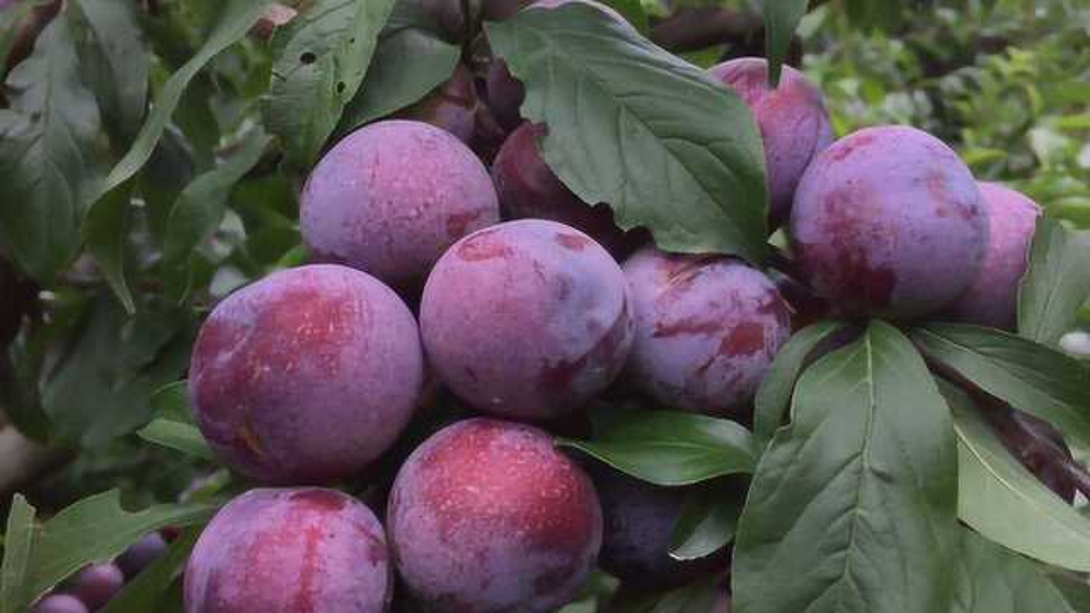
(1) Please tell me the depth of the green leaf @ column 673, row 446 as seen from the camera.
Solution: I'd say 35.7 centimetres.
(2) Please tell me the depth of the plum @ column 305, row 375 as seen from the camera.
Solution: I'd say 35.2 centimetres.
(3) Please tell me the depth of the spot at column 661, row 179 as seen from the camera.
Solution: I'd say 38.0 centimetres.
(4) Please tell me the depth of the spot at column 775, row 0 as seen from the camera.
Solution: I'd say 37.7 centimetres.
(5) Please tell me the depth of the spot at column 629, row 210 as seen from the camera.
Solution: I'd say 37.5 centimetres.
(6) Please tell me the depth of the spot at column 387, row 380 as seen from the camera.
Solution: I'd say 35.9 centimetres.
